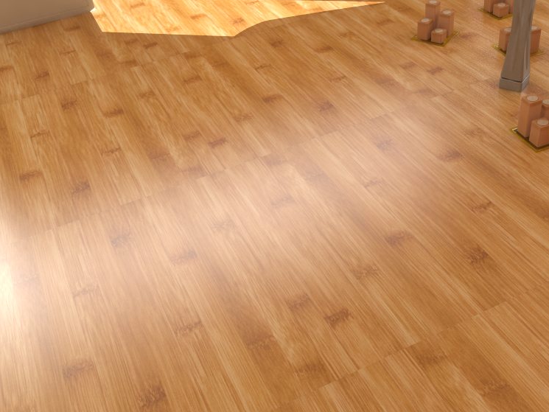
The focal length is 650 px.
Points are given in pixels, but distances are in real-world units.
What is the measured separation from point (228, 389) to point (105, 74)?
5.20 feet

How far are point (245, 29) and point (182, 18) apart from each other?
0.34 metres

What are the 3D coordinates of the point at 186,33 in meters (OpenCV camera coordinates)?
(-0.37, -0.73, 2.78)

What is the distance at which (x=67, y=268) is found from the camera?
5.72 ft

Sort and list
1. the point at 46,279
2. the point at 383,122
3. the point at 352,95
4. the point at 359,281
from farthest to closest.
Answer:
the point at 352,95
the point at 383,122
the point at 46,279
the point at 359,281

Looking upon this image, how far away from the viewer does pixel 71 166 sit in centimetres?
211

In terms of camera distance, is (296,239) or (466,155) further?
(466,155)

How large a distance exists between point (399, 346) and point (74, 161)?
124 cm

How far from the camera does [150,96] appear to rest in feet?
7.87

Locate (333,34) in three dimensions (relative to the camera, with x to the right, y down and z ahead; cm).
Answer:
(24, -69, 262)

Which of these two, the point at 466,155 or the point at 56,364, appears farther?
the point at 466,155

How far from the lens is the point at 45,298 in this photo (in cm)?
167

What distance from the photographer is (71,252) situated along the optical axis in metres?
1.79

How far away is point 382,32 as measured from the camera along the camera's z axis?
8.49ft

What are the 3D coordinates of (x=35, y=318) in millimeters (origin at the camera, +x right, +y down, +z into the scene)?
(-580, 273, 1619)

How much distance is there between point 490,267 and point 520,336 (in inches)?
8.4

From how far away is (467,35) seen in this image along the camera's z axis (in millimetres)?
2495

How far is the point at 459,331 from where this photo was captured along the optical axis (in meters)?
1.43

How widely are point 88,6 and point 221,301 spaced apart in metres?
2.01

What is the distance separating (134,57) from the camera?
8.71 ft

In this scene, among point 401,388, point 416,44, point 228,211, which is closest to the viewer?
point 401,388

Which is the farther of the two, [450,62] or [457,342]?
[450,62]

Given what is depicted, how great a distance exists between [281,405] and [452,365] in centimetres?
37
